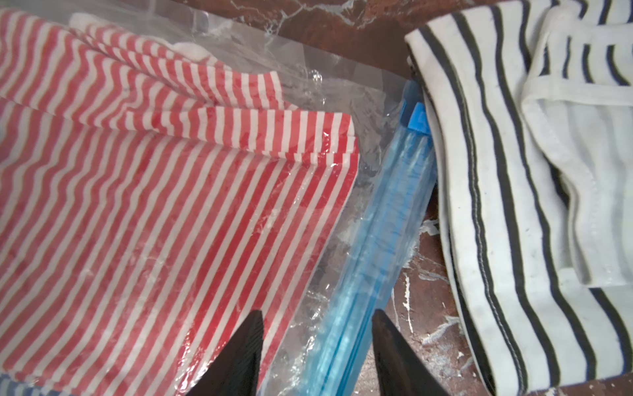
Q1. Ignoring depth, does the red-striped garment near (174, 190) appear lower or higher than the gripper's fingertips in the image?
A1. Higher.

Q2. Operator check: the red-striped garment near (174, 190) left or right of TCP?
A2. Left.

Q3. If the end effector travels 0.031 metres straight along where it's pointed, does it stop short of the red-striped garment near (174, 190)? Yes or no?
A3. Yes.

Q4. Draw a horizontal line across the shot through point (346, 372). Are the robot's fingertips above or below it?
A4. Above.

